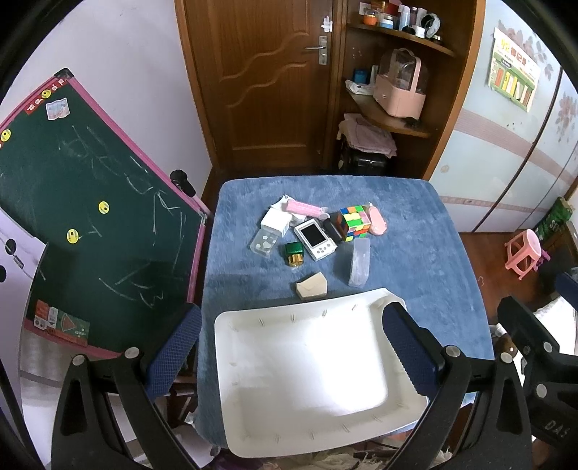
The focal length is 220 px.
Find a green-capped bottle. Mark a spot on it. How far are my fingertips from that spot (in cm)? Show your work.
Where the fingertips would meet: pixel (289, 299), depth ~ 13.1 cm
Green-capped bottle: pixel (294, 253), depth ~ 44.8 cm
Forward = object depth - fingertip depth = 44.8 - 13.1 = 31.7 cm
Right of the fingertips ~ 1.1 cm
Down from the fingertips ~ -1.0 cm
Total distance = sqrt(forward**2 + right**2 + down**2) = sqrt(31.7**2 + 1.1**2 + (-1.0)**2) = 31.7 cm
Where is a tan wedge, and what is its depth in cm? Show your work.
Position in the image: (311, 286)
Opposite edges: (297, 295), (327, 282)
Size in pixels = sqrt((327 - 297)**2 + (295 - 282)**2) = 33 px
Real size ~ 6.3 cm
Depth = focal length * real size / size in pixels = 220 * 6.3 / 33 = 42.0 cm
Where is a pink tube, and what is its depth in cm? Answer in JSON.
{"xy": [305, 209], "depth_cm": 50.4}
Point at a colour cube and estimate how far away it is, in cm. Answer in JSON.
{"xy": [353, 221], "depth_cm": 46.1}
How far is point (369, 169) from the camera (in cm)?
114.6
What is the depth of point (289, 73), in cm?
101.6
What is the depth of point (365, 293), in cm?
33.9
